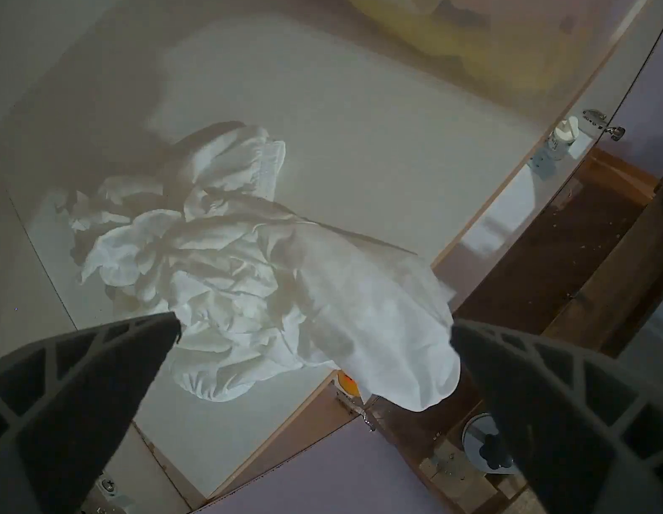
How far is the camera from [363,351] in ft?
0.78

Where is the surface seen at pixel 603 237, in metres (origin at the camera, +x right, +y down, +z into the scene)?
(0.727, -0.041, 1.050)

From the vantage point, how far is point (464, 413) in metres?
0.93

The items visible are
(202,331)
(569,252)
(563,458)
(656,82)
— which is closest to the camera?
(563,458)

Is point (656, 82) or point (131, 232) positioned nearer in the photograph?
point (131, 232)

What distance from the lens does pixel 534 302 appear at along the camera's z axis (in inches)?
41.22

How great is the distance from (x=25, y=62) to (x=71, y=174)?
0.19 metres

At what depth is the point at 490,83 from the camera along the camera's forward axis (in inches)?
12.02

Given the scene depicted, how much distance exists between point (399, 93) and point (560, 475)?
315 mm

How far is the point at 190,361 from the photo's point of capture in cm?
28.1

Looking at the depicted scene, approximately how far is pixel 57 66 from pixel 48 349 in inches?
21.82

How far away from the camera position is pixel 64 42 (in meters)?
0.45

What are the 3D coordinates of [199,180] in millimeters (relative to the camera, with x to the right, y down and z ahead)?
(-107, -61, 324)

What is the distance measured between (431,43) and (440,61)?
18 mm

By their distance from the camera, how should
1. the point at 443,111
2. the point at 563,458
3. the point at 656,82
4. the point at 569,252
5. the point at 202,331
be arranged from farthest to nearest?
the point at 569,252 → the point at 656,82 → the point at 443,111 → the point at 202,331 → the point at 563,458

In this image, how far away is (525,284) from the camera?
1.07 m

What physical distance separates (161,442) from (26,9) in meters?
0.50

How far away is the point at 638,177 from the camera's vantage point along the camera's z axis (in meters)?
1.04

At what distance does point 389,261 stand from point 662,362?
72.2 centimetres

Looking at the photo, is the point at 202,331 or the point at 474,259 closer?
the point at 202,331

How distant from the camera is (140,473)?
10.79 inches

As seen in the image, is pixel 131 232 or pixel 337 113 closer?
pixel 131 232

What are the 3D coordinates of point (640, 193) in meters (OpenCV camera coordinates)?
(0.851, -0.158, 1.043)
